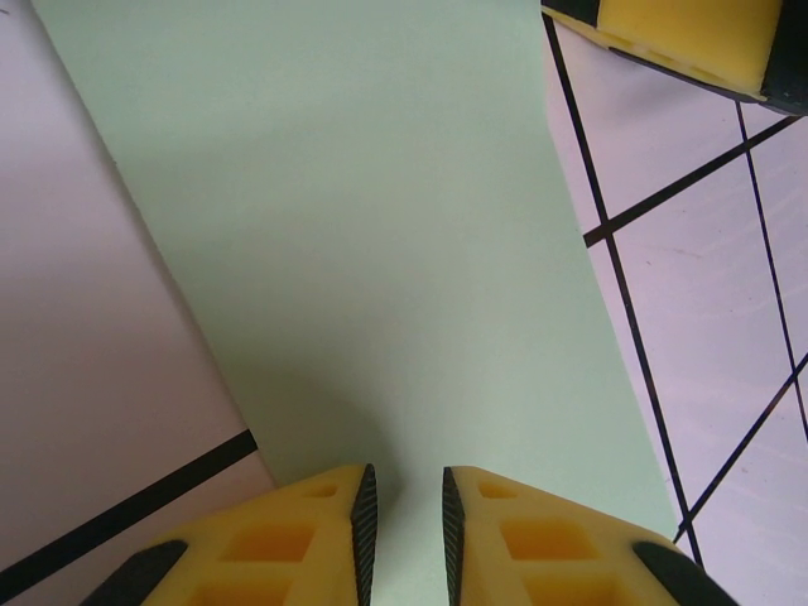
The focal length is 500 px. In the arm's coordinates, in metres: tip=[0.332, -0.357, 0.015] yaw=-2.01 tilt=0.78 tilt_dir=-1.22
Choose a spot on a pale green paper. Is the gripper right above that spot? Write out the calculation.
Pale green paper: at (341, 171)
Spot straight below the gripper: (389, 479)
Gap right in the image ≈ -0.012 m
Gap up in the image ≈ 0.061 m
Image right, in the arm's axes = (cos(yaw), sin(yaw)) = (cos(-2.01), sin(-2.01)) = (-0.425, -0.905)
Image up, in the arm's axes = (-sin(yaw), cos(yaw)) = (0.905, -0.425)
Move = gap right * image right + gap up * image up = -0.012 * (-0.425, -0.905) + 0.061 * (0.905, -0.425) = (0.060, -0.015) m
New position = tip + move = (0.332, -0.357) + (0.060, -0.015) = (0.392, -0.372) m
Length of the move = sqrt(0.060^2 + (-0.015)^2) = 0.062 m
Lined up (within 0.02 m)? 0.062 >= 0.02, so no
